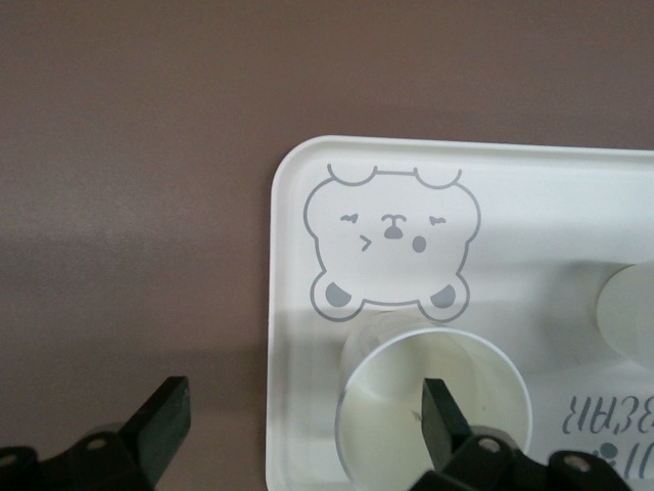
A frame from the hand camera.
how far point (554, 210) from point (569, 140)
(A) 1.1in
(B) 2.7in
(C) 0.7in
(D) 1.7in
(D) 1.7in

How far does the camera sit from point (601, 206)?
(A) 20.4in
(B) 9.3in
(B) 9.3in

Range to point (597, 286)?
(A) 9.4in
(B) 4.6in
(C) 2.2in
(A) 9.4in

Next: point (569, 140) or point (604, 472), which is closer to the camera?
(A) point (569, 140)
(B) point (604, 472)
(B) point (604, 472)

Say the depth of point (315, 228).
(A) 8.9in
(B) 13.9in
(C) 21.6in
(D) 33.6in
(A) 8.9in

